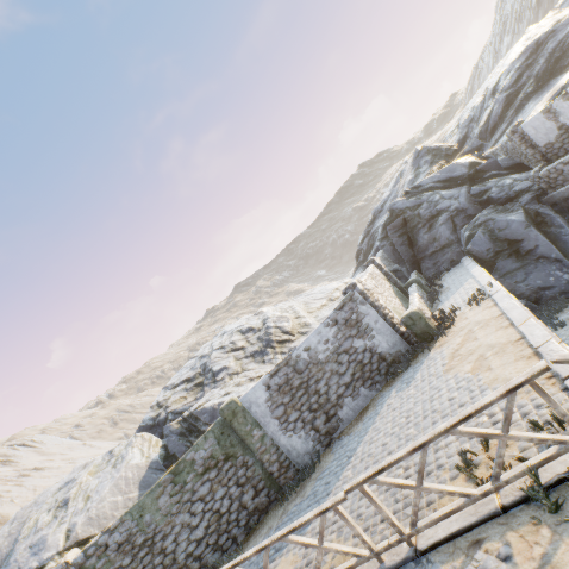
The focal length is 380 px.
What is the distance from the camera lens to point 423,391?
1038 cm

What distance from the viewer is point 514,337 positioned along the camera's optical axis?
8926 millimetres

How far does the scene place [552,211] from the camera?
16.9 meters

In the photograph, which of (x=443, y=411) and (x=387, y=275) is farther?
(x=387, y=275)

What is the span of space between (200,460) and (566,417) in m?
10.00

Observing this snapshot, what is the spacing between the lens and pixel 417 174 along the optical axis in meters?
26.5

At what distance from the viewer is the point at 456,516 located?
580 centimetres

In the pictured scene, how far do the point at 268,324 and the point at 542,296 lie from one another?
522 inches

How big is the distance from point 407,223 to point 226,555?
18288 millimetres

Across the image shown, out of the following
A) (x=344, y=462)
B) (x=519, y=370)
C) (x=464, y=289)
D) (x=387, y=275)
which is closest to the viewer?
(x=519, y=370)

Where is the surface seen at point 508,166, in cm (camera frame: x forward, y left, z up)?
(1962, -1136, 607)

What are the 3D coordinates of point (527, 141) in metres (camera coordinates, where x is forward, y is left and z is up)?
(17.14, -10.78, 6.42)

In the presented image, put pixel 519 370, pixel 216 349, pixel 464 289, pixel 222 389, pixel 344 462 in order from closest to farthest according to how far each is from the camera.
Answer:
pixel 519 370 → pixel 344 462 → pixel 464 289 → pixel 222 389 → pixel 216 349

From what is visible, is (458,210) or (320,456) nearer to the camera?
(320,456)

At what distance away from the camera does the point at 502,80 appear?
87.7ft

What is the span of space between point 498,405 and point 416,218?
15929 mm

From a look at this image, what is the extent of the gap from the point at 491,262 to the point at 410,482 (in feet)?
49.3

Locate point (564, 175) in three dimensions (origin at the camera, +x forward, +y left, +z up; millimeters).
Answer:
(15925, -11446, 4500)

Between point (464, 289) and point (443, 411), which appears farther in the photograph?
point (464, 289)

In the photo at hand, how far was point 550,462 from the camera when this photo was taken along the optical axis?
209 inches

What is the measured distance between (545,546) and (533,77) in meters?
28.2

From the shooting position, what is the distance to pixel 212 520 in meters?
11.6

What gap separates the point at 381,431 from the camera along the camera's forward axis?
10.3 meters
